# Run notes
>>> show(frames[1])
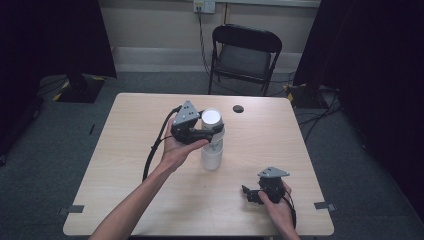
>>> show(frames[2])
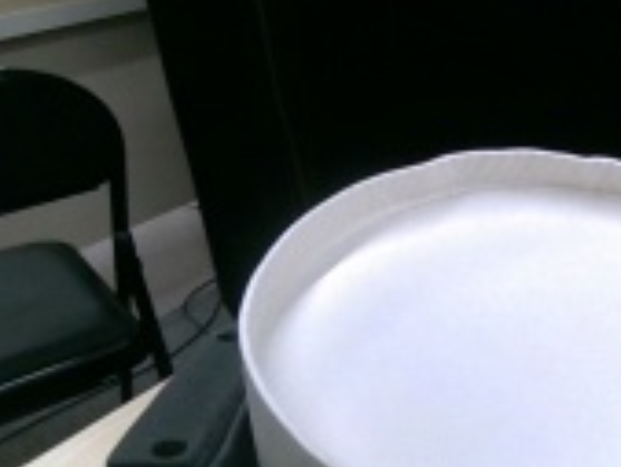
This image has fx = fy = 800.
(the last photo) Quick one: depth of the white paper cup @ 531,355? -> Maybe 2.9 inches.
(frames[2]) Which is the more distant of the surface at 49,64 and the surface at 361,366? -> The farther one is the surface at 49,64.
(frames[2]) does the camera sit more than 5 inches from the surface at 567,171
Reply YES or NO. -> NO.
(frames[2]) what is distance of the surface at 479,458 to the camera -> I'd estimate 2.6 inches.
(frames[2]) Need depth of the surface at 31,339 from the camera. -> It's roughly 42.3 inches from the lens.
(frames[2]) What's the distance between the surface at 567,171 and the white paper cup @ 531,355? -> About 1.1 inches apart.
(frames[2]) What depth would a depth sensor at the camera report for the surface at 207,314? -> Close to 74.3 inches.
